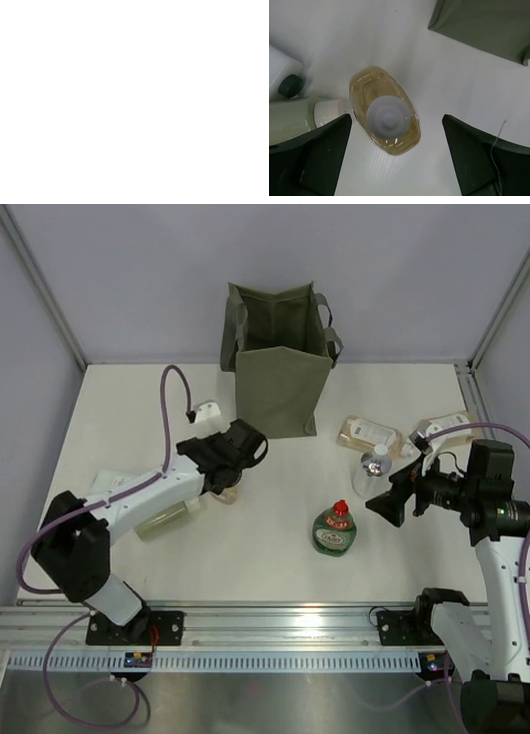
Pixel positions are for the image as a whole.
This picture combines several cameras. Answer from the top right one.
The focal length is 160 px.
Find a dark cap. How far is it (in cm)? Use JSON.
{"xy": [291, 86], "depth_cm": 23.3}
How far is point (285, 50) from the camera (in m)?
0.26
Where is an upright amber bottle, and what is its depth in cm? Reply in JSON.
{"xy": [387, 110], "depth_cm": 11.1}
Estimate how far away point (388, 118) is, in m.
0.11
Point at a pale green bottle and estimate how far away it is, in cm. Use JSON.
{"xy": [293, 120], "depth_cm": 20.5}
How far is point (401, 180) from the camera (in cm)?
29.1
